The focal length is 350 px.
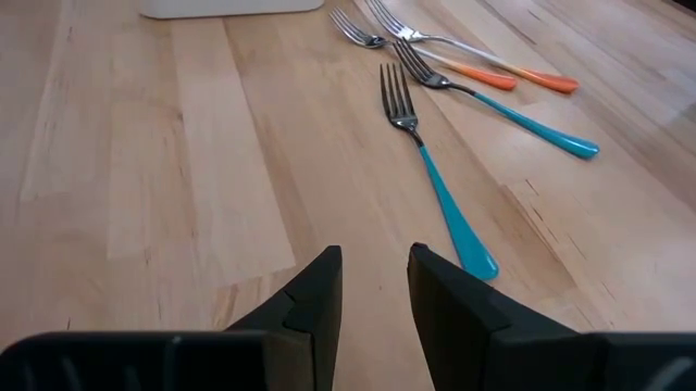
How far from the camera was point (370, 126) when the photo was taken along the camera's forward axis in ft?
0.837

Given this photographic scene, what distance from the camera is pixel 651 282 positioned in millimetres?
193

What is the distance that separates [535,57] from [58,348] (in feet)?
1.280

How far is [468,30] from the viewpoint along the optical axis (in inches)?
13.87

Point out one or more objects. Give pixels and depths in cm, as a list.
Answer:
- blue-handled fork (449, 206): 21.4 cm

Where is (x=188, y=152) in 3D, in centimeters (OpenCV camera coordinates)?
(-10.2, -3.0, 22.9)

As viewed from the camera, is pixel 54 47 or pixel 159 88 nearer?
pixel 159 88

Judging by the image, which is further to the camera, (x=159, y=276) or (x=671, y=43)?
(x=671, y=43)

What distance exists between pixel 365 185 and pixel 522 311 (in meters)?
0.160

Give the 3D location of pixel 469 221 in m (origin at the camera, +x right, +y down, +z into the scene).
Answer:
(0.074, 0.014, 0.210)

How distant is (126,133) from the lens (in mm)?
237

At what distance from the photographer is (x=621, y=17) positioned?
393 mm

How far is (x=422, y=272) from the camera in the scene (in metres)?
0.090

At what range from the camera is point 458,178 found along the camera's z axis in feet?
0.756

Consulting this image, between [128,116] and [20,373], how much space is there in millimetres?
254

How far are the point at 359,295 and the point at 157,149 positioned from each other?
162 millimetres

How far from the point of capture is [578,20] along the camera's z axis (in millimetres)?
382

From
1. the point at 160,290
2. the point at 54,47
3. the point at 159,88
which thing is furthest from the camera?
the point at 54,47
